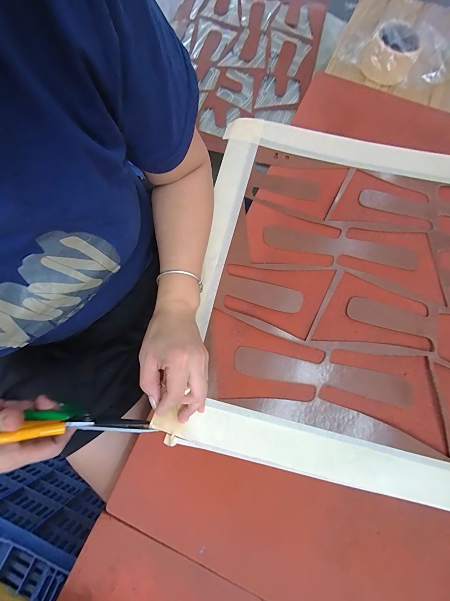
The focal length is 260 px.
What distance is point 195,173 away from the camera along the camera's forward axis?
323 mm

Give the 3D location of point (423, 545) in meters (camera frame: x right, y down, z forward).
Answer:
(0.219, 0.270, 0.282)

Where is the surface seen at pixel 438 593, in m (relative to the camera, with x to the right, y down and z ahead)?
(0.226, 0.308, 0.269)

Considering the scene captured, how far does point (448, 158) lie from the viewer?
1.397 feet

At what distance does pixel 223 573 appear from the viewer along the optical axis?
0.276 meters

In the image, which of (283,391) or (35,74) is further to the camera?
(283,391)

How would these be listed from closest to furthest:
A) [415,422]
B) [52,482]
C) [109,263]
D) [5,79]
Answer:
[5,79]
[109,263]
[415,422]
[52,482]

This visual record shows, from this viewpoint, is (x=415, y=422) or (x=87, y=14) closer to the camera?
(x=87, y=14)

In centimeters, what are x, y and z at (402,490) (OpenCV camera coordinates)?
(20.5, 22.0, 29.5)

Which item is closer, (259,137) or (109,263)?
(109,263)

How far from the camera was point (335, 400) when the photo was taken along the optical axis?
327mm

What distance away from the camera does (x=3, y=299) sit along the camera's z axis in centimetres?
22.2

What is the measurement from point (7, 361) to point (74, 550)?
47.7 centimetres

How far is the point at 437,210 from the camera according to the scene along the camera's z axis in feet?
1.342

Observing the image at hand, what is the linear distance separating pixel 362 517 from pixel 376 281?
0.296 m

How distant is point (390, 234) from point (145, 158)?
0.369 meters

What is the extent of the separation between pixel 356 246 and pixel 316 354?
0.180 metres

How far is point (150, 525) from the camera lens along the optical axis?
0.953 feet

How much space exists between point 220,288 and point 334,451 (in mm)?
250

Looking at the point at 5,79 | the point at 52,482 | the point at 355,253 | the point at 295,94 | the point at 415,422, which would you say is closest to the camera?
the point at 5,79

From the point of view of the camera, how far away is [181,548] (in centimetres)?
28.4

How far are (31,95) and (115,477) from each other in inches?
17.19

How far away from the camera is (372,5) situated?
57.8cm
